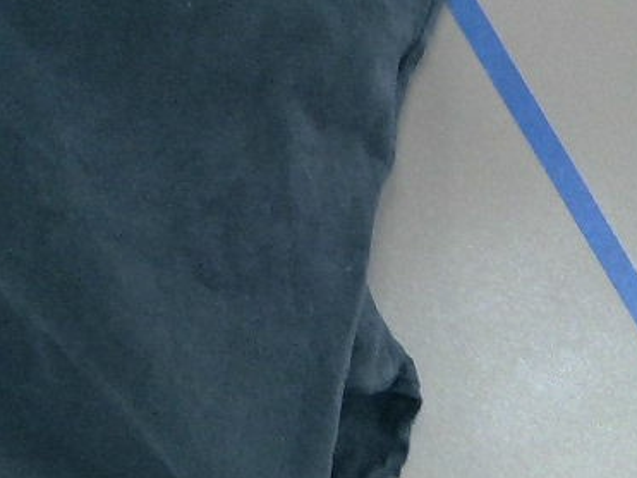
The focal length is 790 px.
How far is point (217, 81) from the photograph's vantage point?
9.87 inches

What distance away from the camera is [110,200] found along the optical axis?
9.68 inches

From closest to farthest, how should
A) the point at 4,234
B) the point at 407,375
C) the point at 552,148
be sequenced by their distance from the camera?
the point at 4,234
the point at 407,375
the point at 552,148

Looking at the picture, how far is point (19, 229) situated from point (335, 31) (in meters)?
0.116

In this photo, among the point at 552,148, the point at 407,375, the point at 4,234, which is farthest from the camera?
the point at 552,148

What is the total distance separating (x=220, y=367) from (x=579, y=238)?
143 mm

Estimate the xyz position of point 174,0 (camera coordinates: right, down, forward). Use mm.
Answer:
(-46, -75, 251)

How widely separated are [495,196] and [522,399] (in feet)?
0.251

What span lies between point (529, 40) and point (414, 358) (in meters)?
0.122

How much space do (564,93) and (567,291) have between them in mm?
72

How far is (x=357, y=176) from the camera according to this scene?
256mm

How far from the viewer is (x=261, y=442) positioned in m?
0.248

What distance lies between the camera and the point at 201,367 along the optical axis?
9.68 inches

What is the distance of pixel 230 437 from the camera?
0.809 ft

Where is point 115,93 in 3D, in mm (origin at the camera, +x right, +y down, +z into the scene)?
(-64, -46, 250)

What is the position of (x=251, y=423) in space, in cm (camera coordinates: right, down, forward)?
(-2.1, 5.8, 24.7)

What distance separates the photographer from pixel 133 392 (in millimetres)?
244

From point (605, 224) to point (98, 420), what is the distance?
0.194 metres

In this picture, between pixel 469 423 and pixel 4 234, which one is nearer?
pixel 4 234

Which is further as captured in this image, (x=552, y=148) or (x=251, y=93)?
(x=552, y=148)

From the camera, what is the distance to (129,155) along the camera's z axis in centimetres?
24.9

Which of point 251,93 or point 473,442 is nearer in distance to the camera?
point 251,93

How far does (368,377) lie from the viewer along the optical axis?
0.253 m
